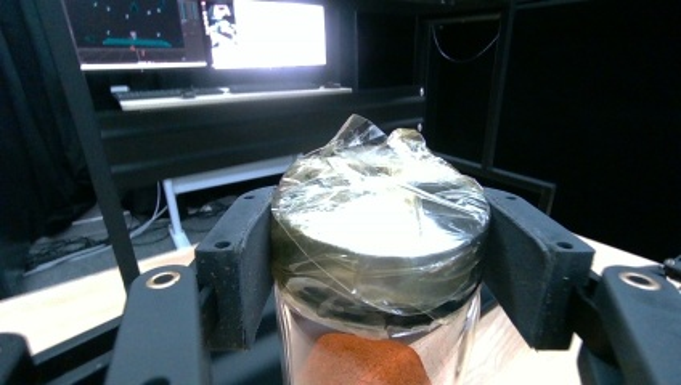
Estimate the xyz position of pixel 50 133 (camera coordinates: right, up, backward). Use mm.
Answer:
(-1413, 290, -1687)

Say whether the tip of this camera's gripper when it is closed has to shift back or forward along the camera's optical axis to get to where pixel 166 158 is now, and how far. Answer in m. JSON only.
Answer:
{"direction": "forward", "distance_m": 0.124}

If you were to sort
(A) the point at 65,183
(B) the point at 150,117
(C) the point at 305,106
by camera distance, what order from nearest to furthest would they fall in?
(B) the point at 150,117, (C) the point at 305,106, (A) the point at 65,183

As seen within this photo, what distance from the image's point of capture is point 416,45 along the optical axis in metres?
1.425

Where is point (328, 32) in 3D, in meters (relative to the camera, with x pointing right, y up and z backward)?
(-0.076, 1.014, -2.198)

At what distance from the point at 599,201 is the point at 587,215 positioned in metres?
0.061

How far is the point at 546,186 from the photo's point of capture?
0.279 meters

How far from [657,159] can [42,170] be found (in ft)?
8.044

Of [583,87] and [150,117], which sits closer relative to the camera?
[150,117]

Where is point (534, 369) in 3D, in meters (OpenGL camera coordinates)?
(0.130, -0.119, -0.233)

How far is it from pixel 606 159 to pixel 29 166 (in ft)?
7.894

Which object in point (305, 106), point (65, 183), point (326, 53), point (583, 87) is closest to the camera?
point (305, 106)

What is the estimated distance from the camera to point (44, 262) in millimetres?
1485

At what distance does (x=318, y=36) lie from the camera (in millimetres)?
2112

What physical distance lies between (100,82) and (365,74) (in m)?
1.320

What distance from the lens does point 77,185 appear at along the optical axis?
1724 mm

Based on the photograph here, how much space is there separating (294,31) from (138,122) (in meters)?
2.063

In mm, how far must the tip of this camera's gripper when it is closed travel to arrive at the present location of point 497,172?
237

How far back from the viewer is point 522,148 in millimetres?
1246

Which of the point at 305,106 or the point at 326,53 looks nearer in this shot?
the point at 305,106

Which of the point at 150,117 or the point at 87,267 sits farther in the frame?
the point at 87,267

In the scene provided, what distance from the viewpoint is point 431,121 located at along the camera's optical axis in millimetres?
1537

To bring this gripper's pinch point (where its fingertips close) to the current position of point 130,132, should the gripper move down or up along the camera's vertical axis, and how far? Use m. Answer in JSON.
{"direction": "up", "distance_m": 0.047}

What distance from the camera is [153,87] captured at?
1881 millimetres

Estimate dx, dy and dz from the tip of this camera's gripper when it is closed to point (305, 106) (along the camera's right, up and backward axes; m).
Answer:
(-0.038, 0.080, -0.179)

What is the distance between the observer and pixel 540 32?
3.752 feet

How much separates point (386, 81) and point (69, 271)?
1.556 meters
